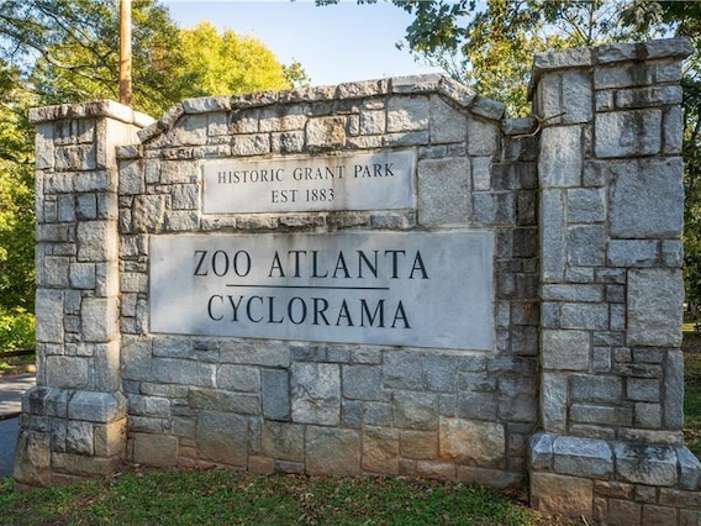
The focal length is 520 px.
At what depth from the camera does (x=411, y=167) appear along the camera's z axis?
3601 mm

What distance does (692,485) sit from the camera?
2.92 metres

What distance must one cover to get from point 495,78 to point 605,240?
1003 cm

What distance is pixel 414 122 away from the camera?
3585 mm

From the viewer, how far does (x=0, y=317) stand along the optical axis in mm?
11432

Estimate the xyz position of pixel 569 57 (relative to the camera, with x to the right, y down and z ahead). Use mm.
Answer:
(1313, -1232, 3138)

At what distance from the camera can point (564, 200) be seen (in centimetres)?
317

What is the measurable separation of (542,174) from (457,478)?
2.05 metres

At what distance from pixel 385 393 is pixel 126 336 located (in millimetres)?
2147

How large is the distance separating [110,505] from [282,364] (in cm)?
146

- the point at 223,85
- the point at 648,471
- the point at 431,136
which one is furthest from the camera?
the point at 223,85

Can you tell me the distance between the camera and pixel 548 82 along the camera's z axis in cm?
323

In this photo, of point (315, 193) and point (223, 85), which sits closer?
point (315, 193)

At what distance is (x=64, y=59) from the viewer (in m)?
10.7

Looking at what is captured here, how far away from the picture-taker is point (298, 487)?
3641 mm

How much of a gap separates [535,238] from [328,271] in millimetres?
1424

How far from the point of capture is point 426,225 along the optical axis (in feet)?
11.7

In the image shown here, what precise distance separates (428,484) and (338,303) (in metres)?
1.36

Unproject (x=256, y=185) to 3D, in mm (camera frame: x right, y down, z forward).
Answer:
(-714, -583, 3963)

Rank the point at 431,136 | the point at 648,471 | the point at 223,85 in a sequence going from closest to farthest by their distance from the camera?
the point at 648,471 < the point at 431,136 < the point at 223,85

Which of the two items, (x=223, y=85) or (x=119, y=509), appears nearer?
(x=119, y=509)

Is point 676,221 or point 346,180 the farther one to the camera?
point 346,180

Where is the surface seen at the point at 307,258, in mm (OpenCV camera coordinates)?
(-312, -32, 3835)
